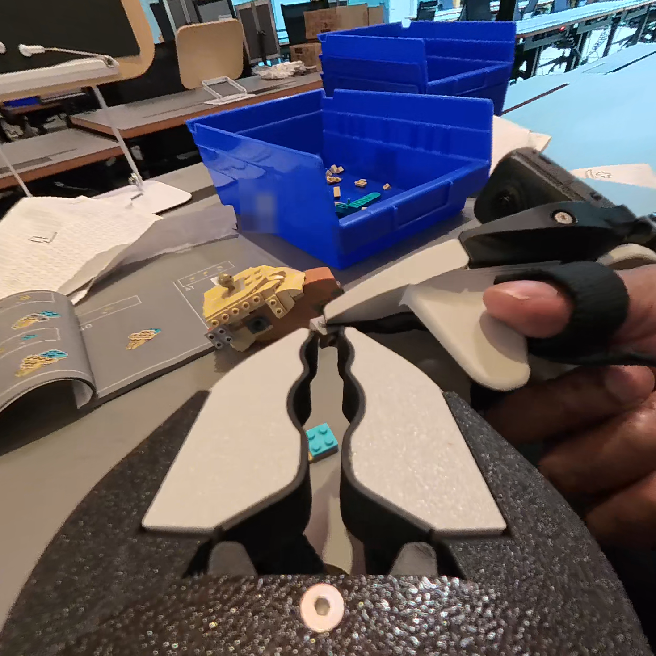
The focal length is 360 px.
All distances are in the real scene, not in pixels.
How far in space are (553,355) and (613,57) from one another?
2.453 meters

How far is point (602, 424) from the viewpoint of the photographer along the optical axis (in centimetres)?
12.4

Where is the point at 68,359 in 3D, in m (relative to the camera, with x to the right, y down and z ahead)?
(-0.175, 0.023, 0.240)

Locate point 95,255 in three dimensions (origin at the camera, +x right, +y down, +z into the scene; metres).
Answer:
(-0.237, -0.071, 0.376)

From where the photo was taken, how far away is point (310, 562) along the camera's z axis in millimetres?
155

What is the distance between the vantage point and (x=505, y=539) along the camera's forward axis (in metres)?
0.058

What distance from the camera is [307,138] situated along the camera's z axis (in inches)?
22.38

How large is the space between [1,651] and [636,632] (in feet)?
0.285

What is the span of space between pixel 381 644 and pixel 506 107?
1.226 meters

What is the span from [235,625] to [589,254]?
0.165 m

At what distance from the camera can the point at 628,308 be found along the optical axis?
0.376 feet

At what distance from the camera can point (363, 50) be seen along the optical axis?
2.181 ft

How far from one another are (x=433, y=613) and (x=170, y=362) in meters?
0.259

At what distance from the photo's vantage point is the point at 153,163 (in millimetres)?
1884

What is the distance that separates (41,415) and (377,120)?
0.481 m

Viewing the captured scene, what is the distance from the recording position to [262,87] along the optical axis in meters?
2.104

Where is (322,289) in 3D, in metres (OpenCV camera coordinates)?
(-0.004, -0.026, 0.263)

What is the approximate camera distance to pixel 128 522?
0.060 metres
